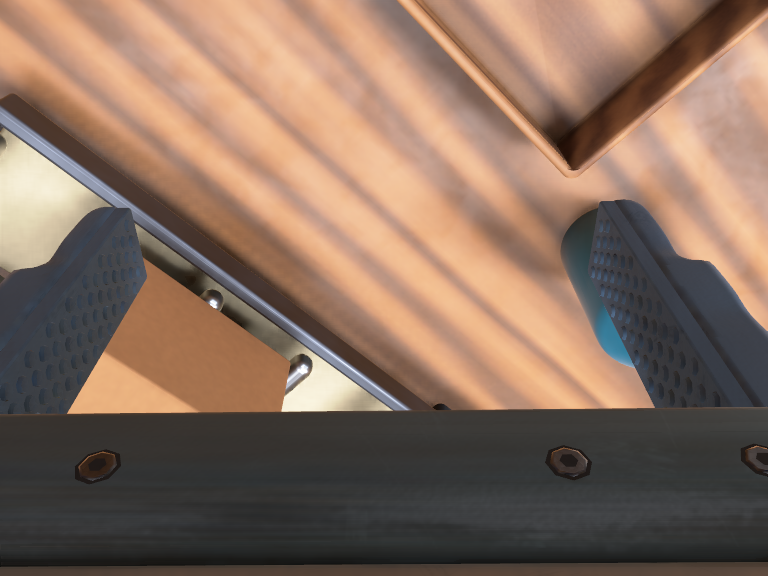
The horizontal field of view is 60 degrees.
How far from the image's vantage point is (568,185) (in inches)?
15.58

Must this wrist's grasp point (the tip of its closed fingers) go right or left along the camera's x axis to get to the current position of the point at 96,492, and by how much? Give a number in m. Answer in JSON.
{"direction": "left", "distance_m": 0.025}

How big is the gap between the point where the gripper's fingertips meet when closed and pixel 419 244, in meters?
0.256

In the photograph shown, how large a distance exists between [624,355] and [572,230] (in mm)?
96

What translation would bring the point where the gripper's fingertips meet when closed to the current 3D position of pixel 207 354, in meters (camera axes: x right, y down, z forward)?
(-0.089, 0.047, 0.190)

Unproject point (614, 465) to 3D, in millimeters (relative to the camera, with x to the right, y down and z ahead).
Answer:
(24, 19, 70)

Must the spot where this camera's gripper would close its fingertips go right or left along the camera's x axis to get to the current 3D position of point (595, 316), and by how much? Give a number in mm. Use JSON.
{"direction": "right", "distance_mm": 115}

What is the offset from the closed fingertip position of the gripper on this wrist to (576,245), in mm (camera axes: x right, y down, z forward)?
(117, -13, 226)

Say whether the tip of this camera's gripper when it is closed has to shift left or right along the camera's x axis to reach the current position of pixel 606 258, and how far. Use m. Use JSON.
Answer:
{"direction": "right", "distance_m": 0.055}

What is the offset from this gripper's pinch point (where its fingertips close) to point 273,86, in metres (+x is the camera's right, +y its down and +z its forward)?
(-0.056, -0.099, 0.201)

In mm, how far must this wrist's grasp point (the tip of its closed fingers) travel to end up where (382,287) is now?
271

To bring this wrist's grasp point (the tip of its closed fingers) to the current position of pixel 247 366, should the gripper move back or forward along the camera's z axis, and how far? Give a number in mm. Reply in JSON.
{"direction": "forward", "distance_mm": 208}

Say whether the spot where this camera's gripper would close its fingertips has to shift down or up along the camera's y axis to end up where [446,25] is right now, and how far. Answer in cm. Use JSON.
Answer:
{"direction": "up", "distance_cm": 12.3}

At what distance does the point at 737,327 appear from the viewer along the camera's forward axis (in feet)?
0.367

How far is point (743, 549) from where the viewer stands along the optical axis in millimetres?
62

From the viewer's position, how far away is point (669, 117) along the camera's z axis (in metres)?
0.374

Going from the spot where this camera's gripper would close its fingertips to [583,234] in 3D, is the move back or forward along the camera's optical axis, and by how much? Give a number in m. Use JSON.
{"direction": "forward", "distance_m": 0.225}

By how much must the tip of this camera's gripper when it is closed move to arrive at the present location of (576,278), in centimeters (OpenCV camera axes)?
(11.5, 0.6, 21.6)
